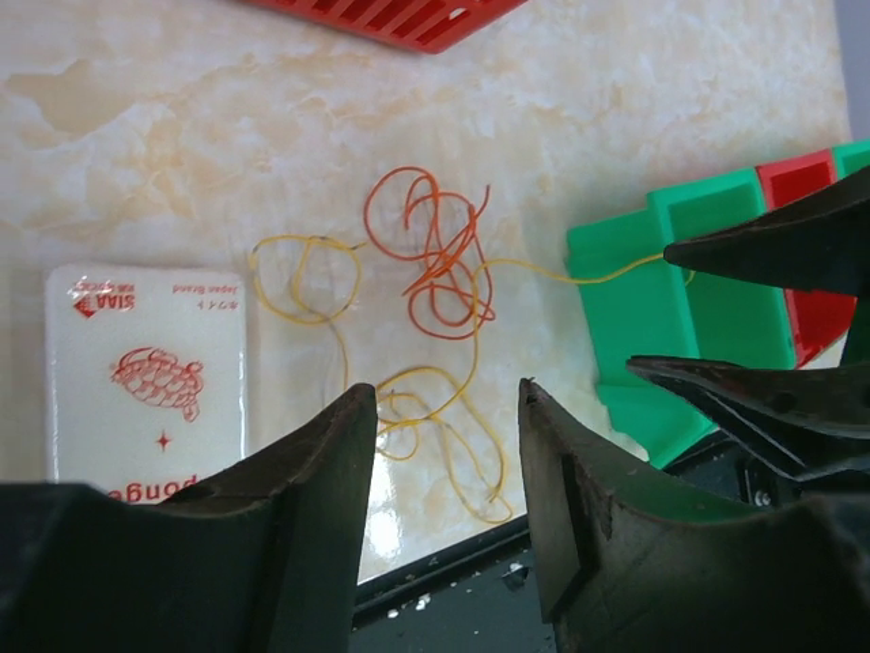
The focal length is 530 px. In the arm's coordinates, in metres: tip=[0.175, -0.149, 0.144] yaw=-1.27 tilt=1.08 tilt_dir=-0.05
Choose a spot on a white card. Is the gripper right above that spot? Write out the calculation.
White card: at (143, 340)
Where the gripper would land: (300, 391)
Gap right in the picture ≈ -0.070 m
Gap up in the picture ≈ 0.020 m
Picture right, in the arm's axes = (cos(yaw), sin(yaw)) = (cos(-1.27), sin(-1.27)) = (0.296, -0.955)
Picture up, in the arm's axes = (-sin(yaw), cos(yaw)) = (0.955, 0.296)
Move = gap right × picture right + gap up × picture up = -0.070 × (0.296, -0.955) + 0.020 × (0.955, 0.296) = (-0.002, 0.073) m
Target = tip + move = (0.175, -0.149) + (-0.002, 0.073) = (0.173, -0.076) m
Distance to move = √((-0.002)² + 0.073²) = 0.073 m
Lined up (within 0.02 m)? 0.073 ≥ 0.02, so no
